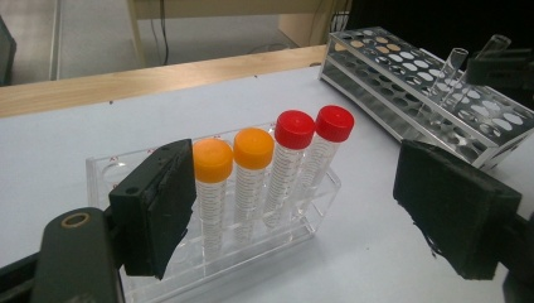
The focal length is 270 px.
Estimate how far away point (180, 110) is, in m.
0.336
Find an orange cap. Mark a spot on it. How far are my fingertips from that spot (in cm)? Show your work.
Where the fingertips would meet: pixel (291, 156), depth ≈ 11.2 cm
Orange cap: pixel (212, 150), depth ≈ 13.0 cm
Ahead = object depth - fingertip depth = 13.0 - 11.2 = 1.8 cm
Right of the fingertips ≈ -3.6 cm
Down from the fingertips ≈ -0.2 cm
Distance = √(ahead² + right² + down²) = √(1.8² + (-3.6)² + (-0.2)²) = 4.0 cm
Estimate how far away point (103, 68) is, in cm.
159.0
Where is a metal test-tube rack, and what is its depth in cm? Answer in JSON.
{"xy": [379, 70], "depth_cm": 32.9}
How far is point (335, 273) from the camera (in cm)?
21.9
